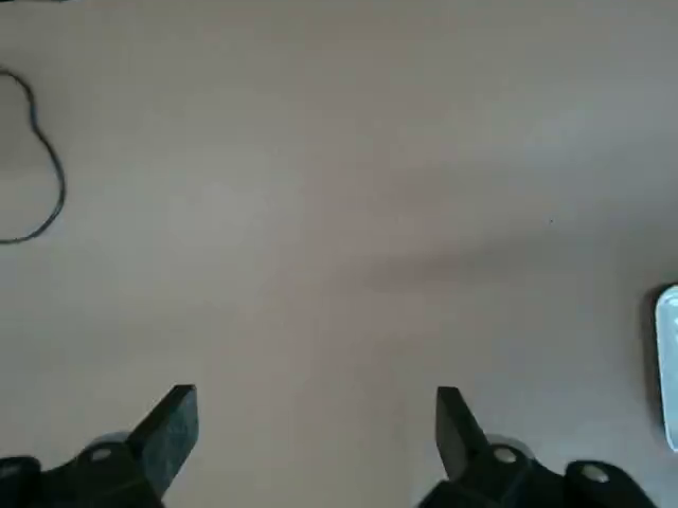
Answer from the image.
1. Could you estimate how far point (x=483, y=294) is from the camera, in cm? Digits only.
44.7
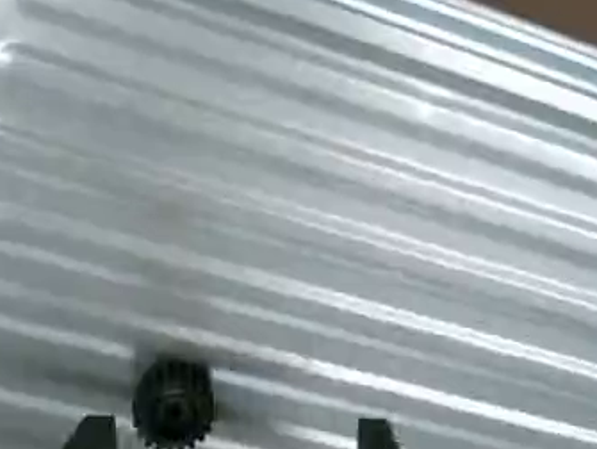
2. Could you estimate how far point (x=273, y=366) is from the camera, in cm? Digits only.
19.0
